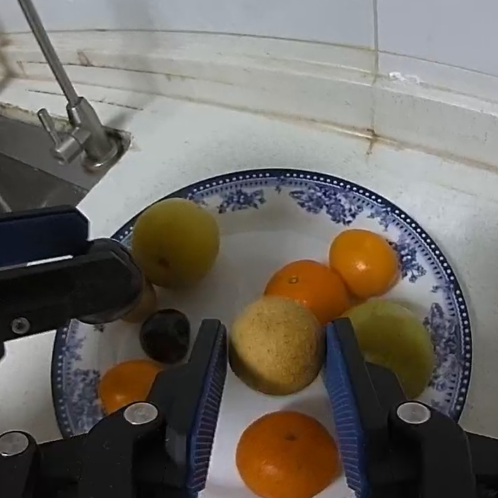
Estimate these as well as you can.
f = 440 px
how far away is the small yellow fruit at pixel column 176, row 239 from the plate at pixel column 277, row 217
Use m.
0.069 metres

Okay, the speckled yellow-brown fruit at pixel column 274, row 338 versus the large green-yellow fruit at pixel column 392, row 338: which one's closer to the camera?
the speckled yellow-brown fruit

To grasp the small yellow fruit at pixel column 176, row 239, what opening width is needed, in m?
0.048 metres

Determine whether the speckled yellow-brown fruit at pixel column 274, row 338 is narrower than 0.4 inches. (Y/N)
N

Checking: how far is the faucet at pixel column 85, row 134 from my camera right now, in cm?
33.7 centimetres

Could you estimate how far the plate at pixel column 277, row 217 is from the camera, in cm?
26.3 centimetres

